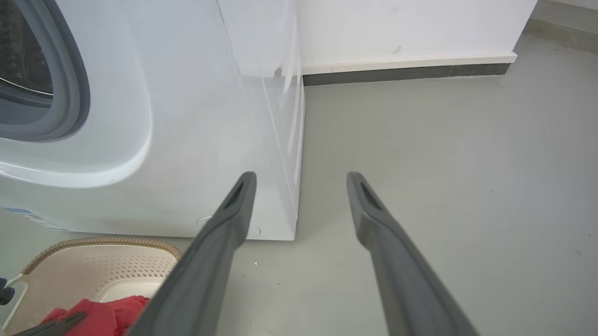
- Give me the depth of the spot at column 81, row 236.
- About 54.9 centimetres.
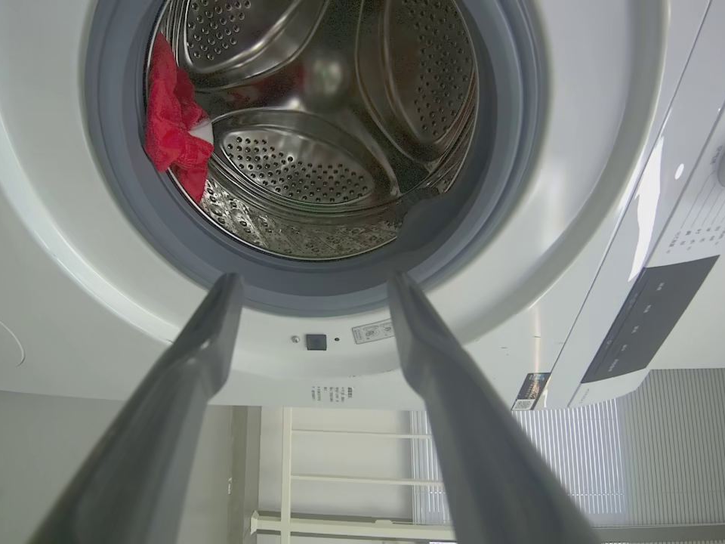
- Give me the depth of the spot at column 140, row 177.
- About 30.4 centimetres.
